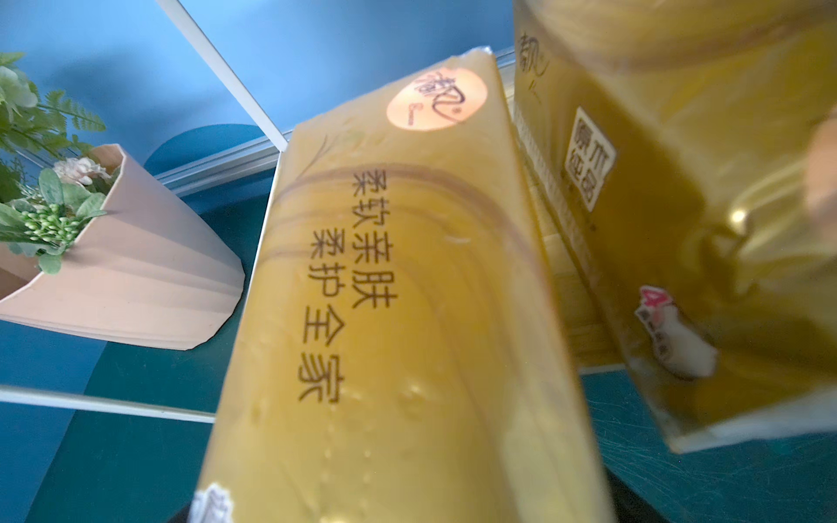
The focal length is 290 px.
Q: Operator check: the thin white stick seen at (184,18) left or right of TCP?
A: left
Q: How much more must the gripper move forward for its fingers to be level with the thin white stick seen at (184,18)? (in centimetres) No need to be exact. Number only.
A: 15
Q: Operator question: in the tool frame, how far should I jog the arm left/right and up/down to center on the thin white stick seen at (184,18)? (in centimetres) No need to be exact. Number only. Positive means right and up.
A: [-13, 14]
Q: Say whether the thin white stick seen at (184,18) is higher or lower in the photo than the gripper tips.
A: higher
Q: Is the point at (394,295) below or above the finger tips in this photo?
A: above
